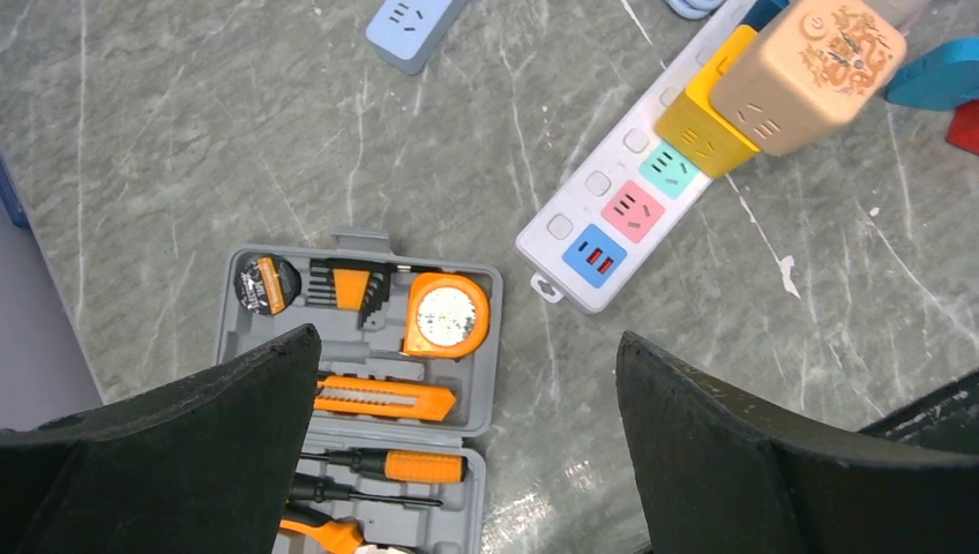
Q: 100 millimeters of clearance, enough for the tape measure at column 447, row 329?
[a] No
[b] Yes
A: b
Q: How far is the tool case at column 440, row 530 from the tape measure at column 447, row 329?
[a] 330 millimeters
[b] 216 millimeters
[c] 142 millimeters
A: c
